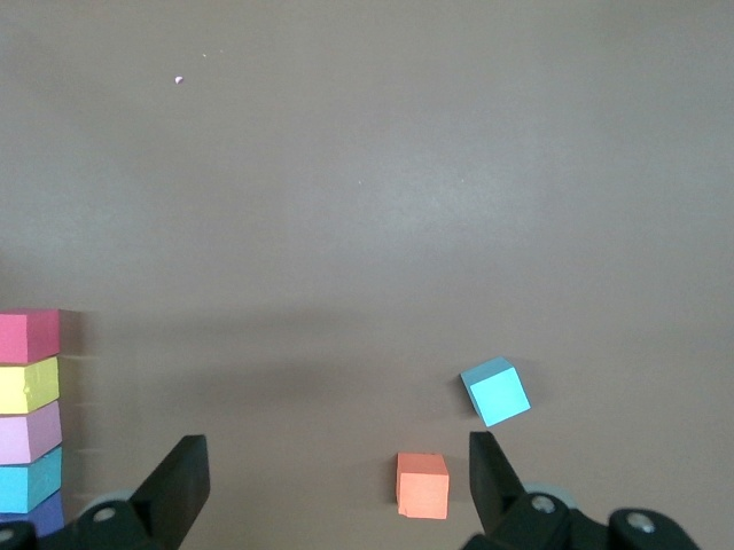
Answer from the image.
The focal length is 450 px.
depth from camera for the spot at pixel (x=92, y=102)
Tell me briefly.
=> The spot at pixel (x=92, y=102) sits 57.4 centimeters from the camera.
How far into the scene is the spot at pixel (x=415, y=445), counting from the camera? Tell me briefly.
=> From the lens, the spot at pixel (x=415, y=445) is about 61.6 centimeters away.
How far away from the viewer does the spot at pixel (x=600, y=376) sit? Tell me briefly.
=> The spot at pixel (x=600, y=376) sits 61.4 centimeters from the camera.
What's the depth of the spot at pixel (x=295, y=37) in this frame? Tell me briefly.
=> The camera is separated from the spot at pixel (x=295, y=37) by 57.3 centimeters.
